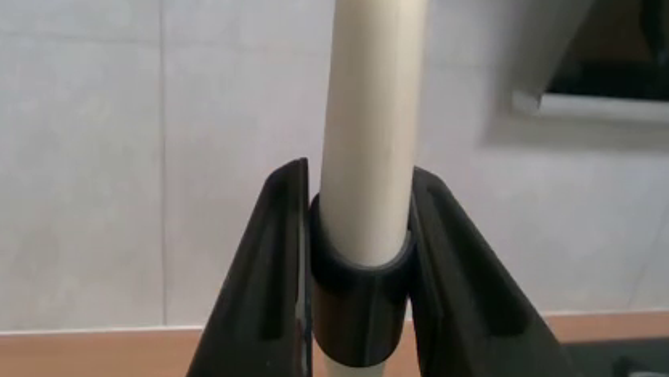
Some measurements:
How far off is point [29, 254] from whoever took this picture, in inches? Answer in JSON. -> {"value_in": 27.1}
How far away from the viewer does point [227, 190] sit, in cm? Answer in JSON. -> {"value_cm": 72.0}
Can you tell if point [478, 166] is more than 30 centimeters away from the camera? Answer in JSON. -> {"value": true}
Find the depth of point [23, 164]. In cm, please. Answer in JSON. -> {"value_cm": 63.6}
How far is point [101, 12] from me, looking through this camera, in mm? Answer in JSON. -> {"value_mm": 588}
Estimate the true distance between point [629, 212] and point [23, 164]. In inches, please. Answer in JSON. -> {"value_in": 36.0}
